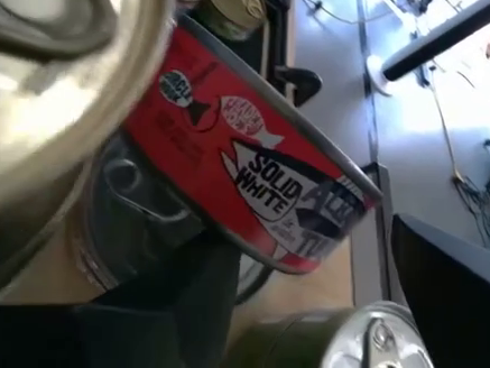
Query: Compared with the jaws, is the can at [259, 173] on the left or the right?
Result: That's left.
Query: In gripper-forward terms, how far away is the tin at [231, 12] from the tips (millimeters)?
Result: About 359 millimeters, forward only.
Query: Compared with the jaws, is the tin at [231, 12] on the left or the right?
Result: Left.
